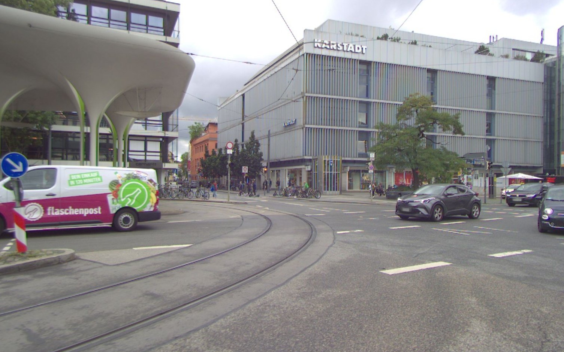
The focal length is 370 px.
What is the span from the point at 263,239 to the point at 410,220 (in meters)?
7.33

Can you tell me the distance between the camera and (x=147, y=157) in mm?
42806

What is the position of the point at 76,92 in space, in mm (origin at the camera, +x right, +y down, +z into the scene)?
(-9268, -3603, 16211)

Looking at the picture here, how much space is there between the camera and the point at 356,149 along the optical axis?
52096 mm

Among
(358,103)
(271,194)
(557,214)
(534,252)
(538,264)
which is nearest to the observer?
(538,264)

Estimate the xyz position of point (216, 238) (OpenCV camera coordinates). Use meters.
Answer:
(-1.62, 1.47, 8.98)

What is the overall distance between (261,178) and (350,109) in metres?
20.4

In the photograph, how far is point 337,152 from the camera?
5073cm

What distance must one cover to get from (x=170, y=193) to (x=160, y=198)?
1.16 ft

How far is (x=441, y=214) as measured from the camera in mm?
15527

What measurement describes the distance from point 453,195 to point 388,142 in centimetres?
1843

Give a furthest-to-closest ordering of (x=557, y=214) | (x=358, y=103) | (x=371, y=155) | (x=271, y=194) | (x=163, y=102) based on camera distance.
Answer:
(x=358, y=103), (x=271, y=194), (x=371, y=155), (x=163, y=102), (x=557, y=214)

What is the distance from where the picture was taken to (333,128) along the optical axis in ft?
164

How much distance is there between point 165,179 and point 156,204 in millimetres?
785

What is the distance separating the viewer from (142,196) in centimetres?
1096

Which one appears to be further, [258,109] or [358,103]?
[258,109]

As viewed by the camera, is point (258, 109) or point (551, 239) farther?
point (258, 109)

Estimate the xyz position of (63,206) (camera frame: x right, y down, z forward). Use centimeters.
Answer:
(-592, 80, 973)

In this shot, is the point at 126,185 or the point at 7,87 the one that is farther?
the point at 7,87

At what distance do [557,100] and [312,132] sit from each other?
41681mm

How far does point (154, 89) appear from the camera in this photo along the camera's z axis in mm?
20605

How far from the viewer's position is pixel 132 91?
2049cm

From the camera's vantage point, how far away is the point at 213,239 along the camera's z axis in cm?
886
